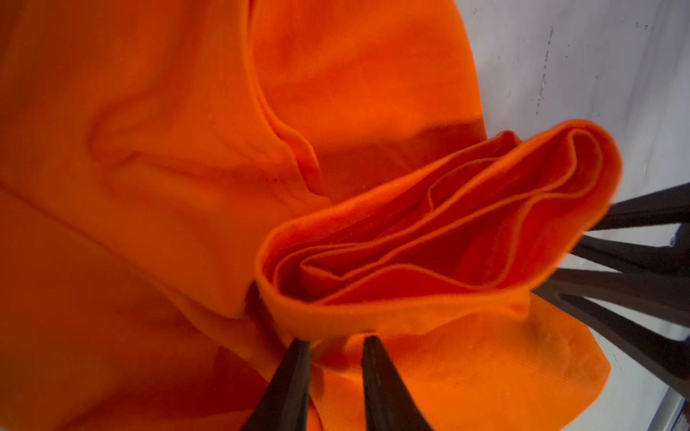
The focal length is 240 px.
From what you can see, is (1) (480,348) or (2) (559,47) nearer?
(1) (480,348)

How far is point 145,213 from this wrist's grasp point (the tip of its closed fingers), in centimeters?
8.6

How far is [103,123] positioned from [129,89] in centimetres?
1.4

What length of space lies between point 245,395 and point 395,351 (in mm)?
66

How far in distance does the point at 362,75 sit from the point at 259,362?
11.7cm

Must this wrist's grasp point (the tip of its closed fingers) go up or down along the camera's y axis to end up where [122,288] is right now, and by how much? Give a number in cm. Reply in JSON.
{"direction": "up", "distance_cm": 2.4}

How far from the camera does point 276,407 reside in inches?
2.43

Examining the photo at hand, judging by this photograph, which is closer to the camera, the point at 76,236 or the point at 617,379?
the point at 76,236

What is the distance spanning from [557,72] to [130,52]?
0.758 ft

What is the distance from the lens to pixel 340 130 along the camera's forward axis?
0.100m

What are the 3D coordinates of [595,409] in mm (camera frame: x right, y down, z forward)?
(205, 148, 193)

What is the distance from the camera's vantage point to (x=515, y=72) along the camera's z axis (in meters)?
0.147

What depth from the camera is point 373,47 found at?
0.315ft

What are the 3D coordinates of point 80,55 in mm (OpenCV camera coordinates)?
(-85, -48, 79)

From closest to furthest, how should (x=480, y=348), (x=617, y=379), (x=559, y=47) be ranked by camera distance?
(x=480, y=348) < (x=559, y=47) < (x=617, y=379)

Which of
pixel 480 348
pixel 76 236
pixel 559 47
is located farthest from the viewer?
pixel 559 47

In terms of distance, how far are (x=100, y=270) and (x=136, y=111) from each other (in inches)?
2.15

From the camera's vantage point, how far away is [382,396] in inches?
2.54

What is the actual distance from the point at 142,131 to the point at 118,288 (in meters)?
0.054

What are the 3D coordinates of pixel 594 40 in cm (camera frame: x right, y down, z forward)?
(17.9, -11.2, 16.9)

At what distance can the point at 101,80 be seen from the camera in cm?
8.1

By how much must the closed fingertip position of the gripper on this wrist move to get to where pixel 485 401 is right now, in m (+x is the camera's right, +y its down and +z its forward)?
(0.077, 0.043, 0.032)

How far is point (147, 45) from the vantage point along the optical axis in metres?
0.084

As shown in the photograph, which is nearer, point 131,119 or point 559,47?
point 131,119

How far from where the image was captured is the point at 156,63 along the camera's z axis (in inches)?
3.33

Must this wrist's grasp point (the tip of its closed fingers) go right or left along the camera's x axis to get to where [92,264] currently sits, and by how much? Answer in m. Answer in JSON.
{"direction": "left", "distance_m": 0.088}

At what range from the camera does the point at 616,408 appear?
202 mm
